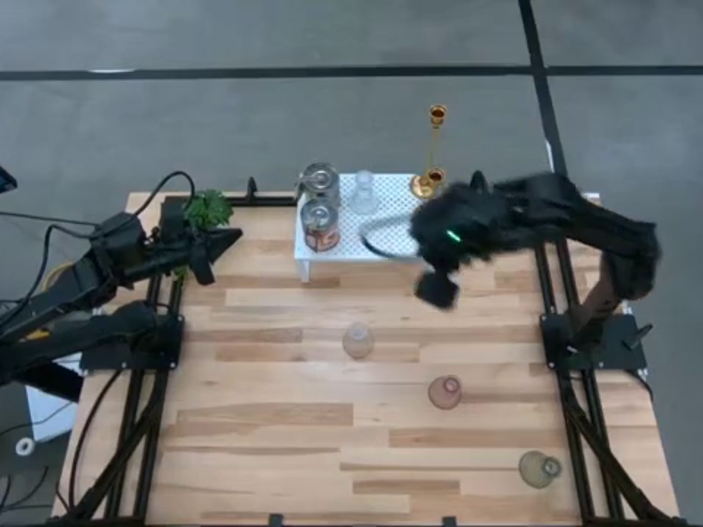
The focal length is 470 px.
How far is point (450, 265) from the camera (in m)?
0.67
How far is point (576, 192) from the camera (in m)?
0.54
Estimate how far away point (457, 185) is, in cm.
68.8
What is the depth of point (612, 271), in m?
0.68
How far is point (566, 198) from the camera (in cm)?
51.7
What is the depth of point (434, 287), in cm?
64.3
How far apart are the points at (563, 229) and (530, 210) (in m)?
0.04
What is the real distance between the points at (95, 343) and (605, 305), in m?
0.92
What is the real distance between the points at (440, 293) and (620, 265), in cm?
27.2
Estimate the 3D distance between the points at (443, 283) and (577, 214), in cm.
19.8
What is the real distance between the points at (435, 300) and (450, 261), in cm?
6.2
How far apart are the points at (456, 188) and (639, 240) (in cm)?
24.6
